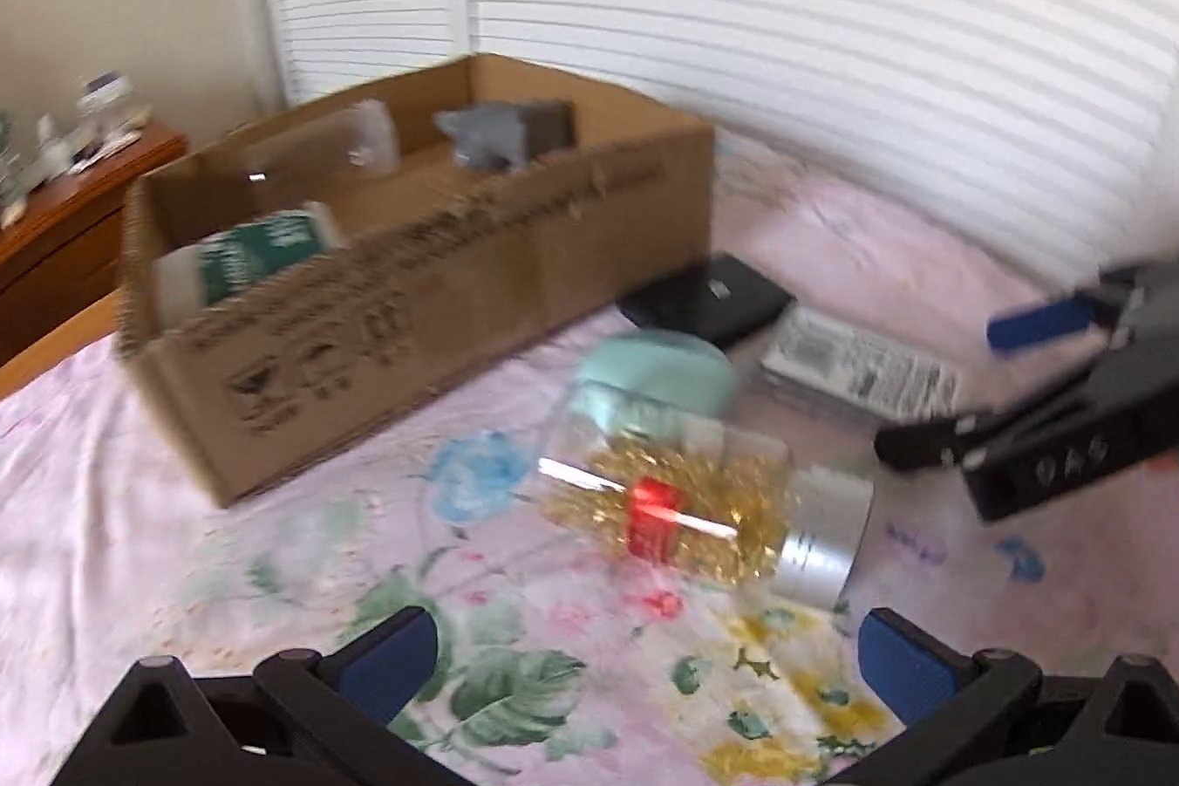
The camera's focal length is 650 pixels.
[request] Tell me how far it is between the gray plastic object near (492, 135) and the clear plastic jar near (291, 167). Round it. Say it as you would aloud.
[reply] Thirteen centimetres.
